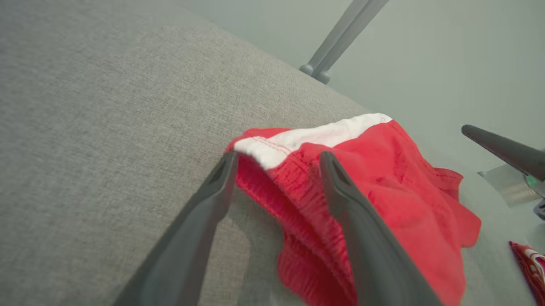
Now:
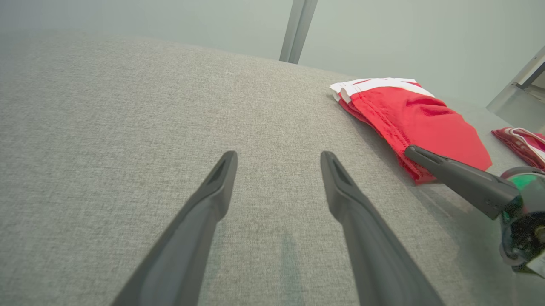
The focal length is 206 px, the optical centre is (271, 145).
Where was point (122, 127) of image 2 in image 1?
[73, 219]
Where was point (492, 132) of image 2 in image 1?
[510, 243]
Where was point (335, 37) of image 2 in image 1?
[381, 57]
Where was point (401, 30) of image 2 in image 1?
[449, 76]
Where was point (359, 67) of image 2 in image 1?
[389, 96]
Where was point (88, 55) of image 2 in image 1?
[59, 23]
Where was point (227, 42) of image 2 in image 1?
[260, 20]
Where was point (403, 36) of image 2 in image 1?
[448, 82]
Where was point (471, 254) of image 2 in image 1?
out of view
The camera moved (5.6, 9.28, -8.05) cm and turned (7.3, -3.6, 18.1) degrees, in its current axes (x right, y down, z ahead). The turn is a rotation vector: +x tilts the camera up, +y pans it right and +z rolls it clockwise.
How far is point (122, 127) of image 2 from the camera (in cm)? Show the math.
In image 1: (73, 219)
Lens distortion: too large to triangulate
Depth ≈ 17.6 cm
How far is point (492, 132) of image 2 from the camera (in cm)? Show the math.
In image 1: (510, 243)
Lens distortion: too large to triangulate
Depth ≈ 36.0 cm
